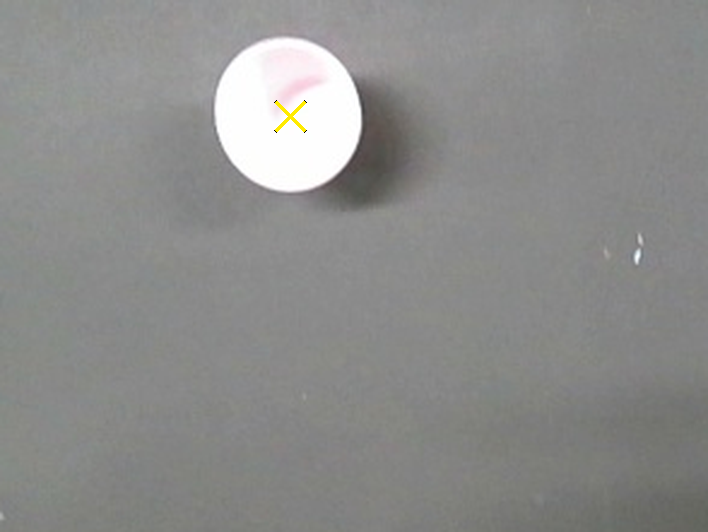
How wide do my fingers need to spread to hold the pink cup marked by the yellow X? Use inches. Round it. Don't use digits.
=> three inches
